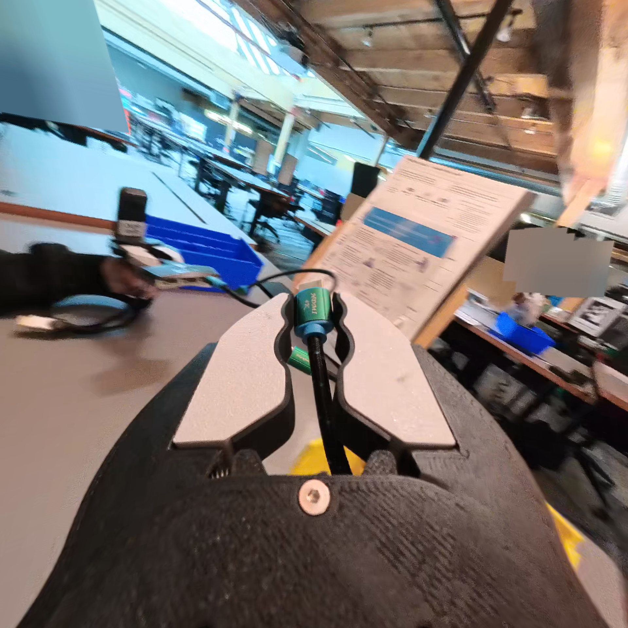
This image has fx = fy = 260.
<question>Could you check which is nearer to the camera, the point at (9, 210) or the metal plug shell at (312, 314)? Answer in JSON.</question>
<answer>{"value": "metal plug shell at (312, 314)"}</answer>
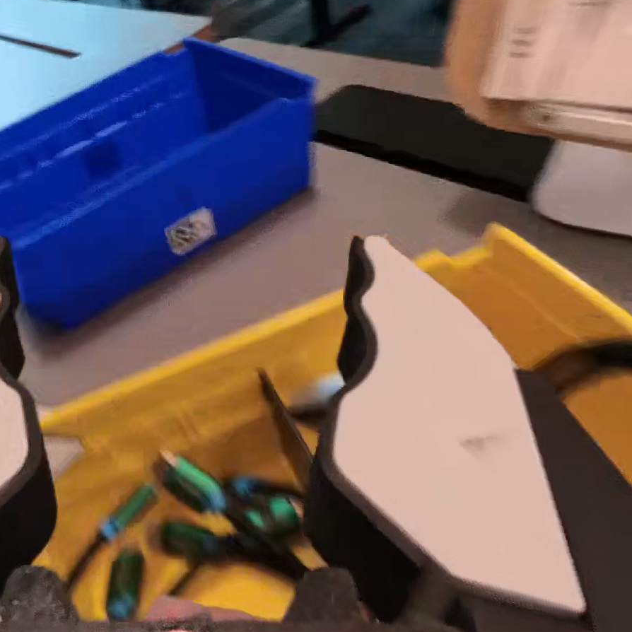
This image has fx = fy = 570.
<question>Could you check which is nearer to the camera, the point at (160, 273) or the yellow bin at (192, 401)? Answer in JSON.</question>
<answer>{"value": "yellow bin at (192, 401)"}</answer>
